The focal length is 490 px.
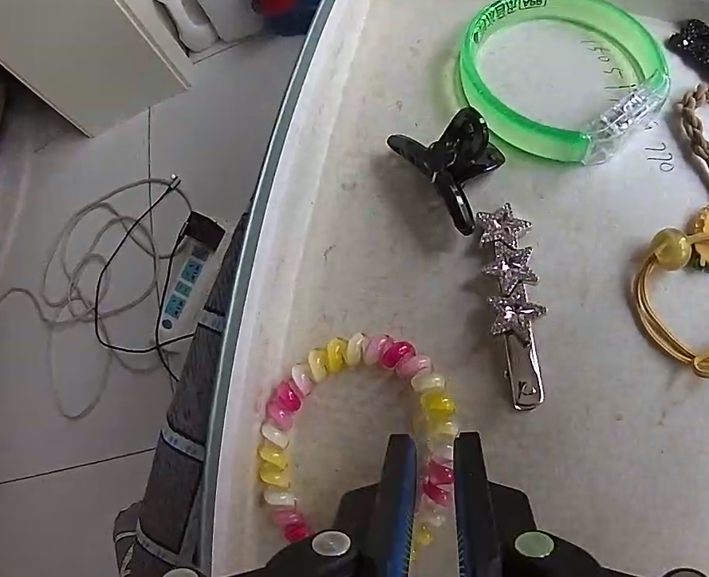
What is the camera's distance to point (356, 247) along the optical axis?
6.39 inches

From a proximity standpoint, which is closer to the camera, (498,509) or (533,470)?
(498,509)

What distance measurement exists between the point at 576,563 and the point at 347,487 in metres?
0.088

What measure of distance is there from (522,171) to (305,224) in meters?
0.075

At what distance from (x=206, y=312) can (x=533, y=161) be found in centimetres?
12.5

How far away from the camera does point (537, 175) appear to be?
0.502 feet

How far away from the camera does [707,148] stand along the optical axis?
13.6 centimetres

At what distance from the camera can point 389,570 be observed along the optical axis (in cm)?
7.3

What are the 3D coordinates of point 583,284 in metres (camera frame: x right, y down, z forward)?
(0.071, -0.002, 0.141)

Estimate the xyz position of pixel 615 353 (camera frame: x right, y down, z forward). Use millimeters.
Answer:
(79, 20, 134)

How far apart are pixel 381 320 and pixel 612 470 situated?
0.086 meters

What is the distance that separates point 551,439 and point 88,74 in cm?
100.6

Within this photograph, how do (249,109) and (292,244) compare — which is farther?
(249,109)

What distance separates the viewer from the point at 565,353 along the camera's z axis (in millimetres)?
138

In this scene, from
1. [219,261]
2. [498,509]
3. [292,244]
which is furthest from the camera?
[219,261]

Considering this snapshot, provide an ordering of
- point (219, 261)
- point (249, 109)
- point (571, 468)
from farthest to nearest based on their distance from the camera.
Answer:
1. point (249, 109)
2. point (219, 261)
3. point (571, 468)

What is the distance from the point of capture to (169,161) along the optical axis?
89.8 centimetres

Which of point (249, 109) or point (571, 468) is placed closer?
point (571, 468)

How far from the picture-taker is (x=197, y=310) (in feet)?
2.568

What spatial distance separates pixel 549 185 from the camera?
0.496 feet

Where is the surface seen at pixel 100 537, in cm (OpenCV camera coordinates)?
(-50.4, 45.1, 76.1)

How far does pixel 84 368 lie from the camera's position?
2.747 feet

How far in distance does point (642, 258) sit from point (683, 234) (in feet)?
0.054
